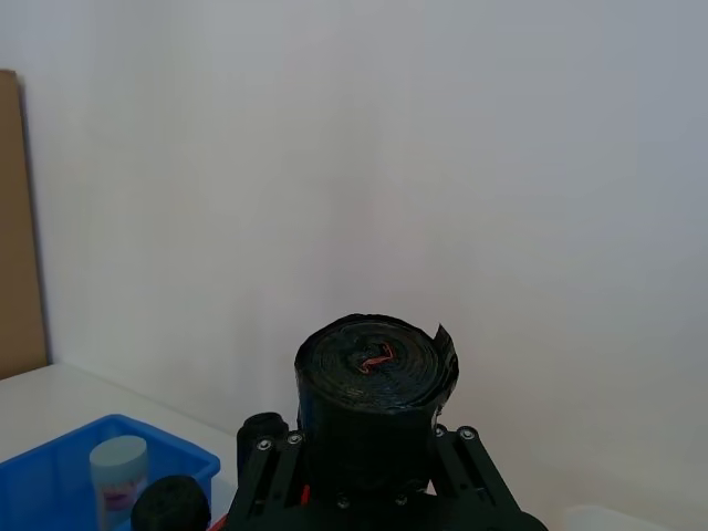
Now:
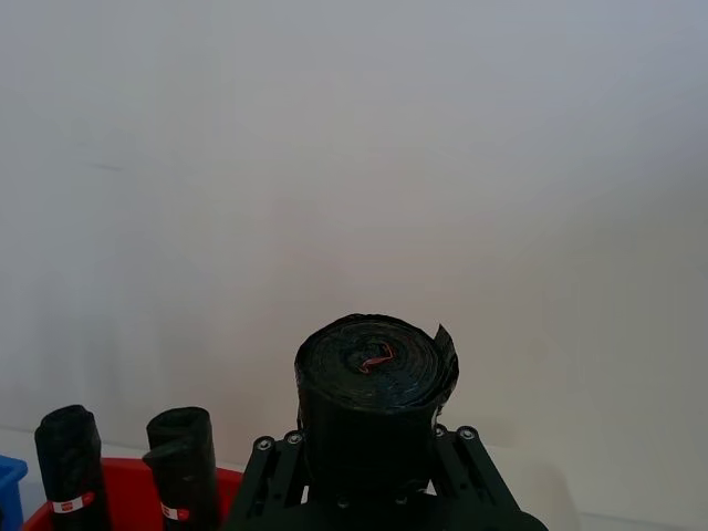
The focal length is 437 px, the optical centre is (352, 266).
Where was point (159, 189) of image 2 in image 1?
[365, 202]
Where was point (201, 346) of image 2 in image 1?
hidden
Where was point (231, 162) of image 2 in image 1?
[446, 172]
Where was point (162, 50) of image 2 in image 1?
[384, 60]
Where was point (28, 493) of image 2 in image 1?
[217, 490]
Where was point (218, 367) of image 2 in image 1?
hidden
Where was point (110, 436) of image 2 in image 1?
hidden
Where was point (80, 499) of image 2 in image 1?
hidden
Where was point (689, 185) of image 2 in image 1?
out of view
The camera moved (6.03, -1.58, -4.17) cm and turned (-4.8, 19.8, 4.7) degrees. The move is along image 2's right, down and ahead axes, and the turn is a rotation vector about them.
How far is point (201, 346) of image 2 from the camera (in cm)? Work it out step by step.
In image 1: hidden, so can't triangulate
Estimated depth ≈ 49.8 cm
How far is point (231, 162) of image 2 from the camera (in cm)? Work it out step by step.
In image 1: (446, 172)
Lens distortion: small
With the camera's turn undone = (446, 172) rotated by (4.8, -19.8, -4.7) degrees = (284, 133)
Shift in x = 284 − 231 = 53 px
Pixels from centre = 284 − 352 = -68 px
Depth = (focal length × move right − pixels from centre × move ahead) / shift = (437 × 6.03 − (-68) × (-4.17)) / 53 = (2635.11 − 283.56) / 53 = 2351.55 / 53 = 44.4 cm
